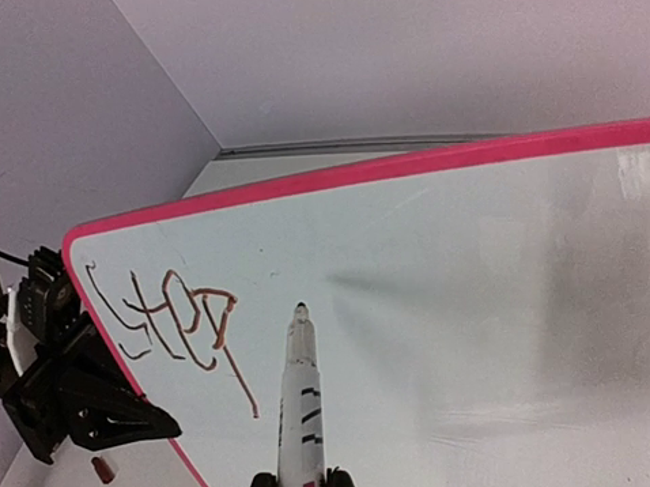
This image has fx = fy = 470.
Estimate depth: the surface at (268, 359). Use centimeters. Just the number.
19.6
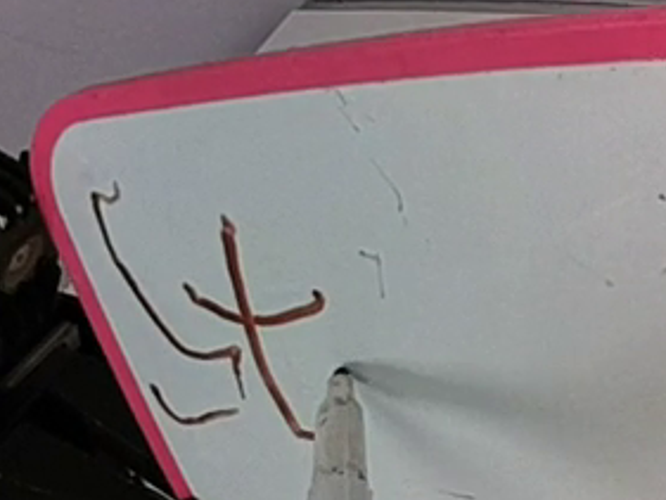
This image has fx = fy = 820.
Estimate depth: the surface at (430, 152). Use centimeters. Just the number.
11.4
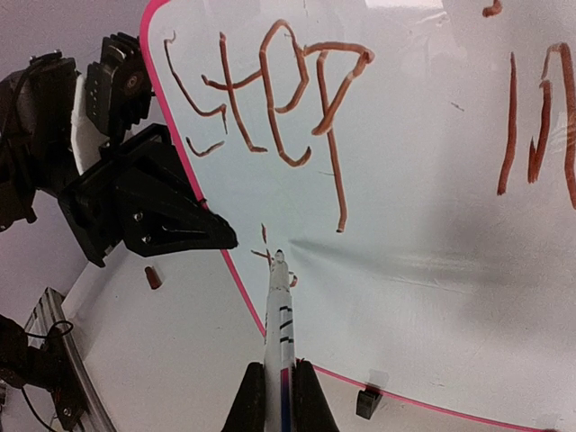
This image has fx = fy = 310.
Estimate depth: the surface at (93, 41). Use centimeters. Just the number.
41.9
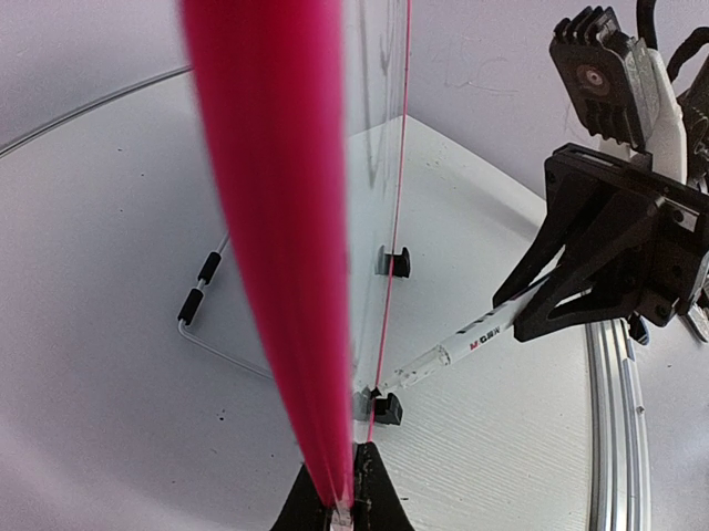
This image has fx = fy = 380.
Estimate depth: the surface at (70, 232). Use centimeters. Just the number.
26.6
